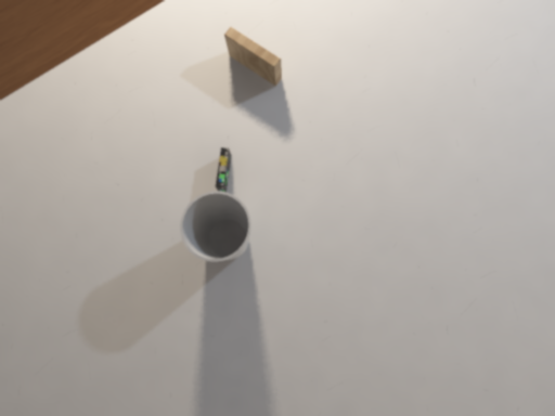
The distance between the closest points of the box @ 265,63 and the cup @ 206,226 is 8.2 inches.
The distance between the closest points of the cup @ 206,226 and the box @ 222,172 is 1.3 inches.
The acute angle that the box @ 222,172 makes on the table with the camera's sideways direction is 83 degrees.
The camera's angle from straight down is 12 degrees.
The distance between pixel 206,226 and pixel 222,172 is 3.1 inches.
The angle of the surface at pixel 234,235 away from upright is 90 degrees.
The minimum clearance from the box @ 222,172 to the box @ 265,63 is 5.1 inches.
